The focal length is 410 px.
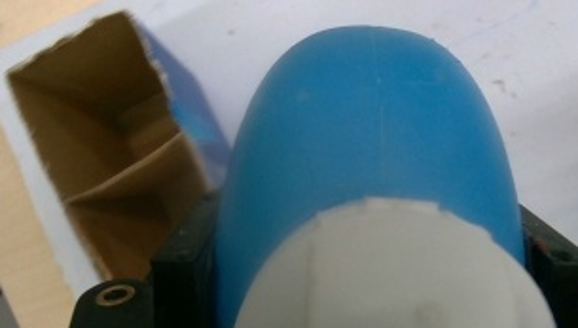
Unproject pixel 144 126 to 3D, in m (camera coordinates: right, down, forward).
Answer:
(-0.154, -0.040, 0.454)

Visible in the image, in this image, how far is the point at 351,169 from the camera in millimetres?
68

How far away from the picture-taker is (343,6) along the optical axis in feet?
1.48

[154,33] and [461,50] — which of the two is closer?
[461,50]

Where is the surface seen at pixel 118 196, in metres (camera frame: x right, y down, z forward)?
(-0.141, 0.027, 0.348)

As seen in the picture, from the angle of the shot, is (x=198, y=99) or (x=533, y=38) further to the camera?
(x=533, y=38)

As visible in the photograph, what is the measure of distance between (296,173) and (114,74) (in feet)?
1.13

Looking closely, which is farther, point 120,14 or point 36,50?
point 36,50

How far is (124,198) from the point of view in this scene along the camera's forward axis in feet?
1.20

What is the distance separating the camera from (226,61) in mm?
460

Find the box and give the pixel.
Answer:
(103, 173)

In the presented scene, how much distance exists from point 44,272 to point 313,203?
511 millimetres

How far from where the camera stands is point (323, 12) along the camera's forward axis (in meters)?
0.45

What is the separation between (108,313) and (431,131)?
0.202 ft

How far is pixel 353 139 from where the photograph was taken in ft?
0.23

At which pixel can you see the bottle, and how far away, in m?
[368,160], 0.069 m

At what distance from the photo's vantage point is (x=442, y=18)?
1.452 ft

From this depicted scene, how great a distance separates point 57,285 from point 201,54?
1.015ft

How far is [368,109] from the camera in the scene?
0.07 m
